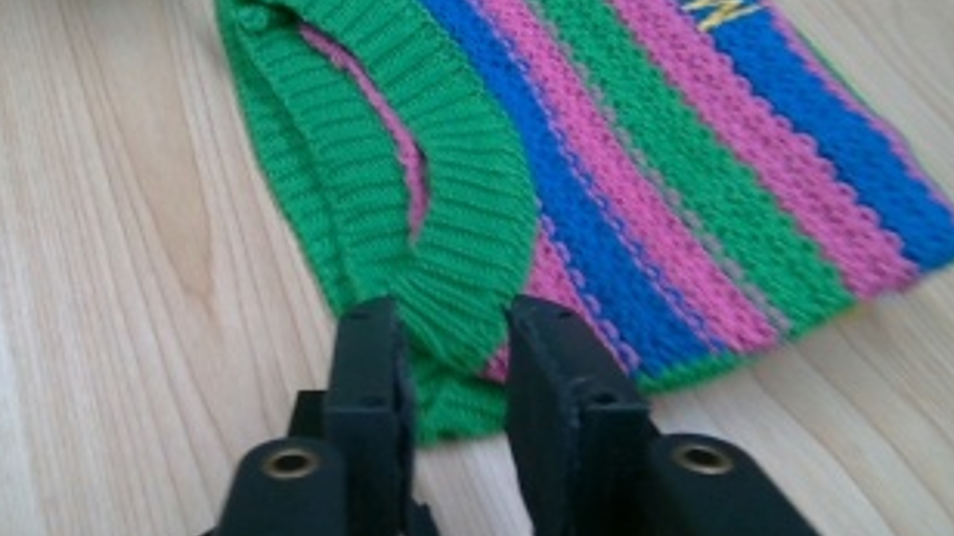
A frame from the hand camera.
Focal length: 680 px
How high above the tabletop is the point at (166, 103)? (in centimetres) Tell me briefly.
It's 0.0 centimeters up.

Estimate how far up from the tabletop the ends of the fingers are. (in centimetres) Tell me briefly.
The tips are 3.1 centimeters up.

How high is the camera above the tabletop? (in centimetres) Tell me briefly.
The camera is at 13.3 centimeters.

